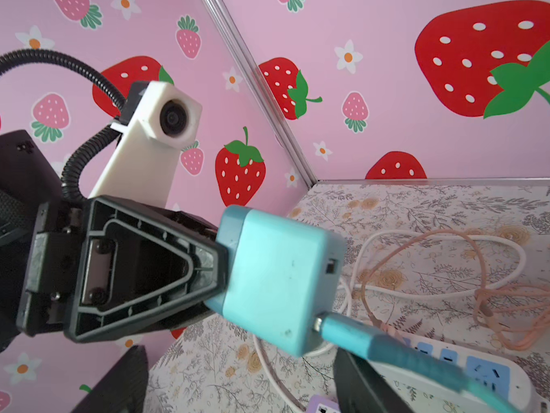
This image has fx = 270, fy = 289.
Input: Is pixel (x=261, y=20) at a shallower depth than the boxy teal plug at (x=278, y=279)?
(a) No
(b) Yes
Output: (a)
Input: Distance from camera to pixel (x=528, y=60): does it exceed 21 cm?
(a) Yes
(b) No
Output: (a)
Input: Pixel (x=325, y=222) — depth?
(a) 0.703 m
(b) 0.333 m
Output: (a)
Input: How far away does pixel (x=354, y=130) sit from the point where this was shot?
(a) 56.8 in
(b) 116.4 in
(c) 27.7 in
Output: (c)
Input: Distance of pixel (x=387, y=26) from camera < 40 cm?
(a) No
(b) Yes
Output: (a)
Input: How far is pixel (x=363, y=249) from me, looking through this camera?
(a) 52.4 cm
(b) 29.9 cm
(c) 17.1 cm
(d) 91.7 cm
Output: (a)
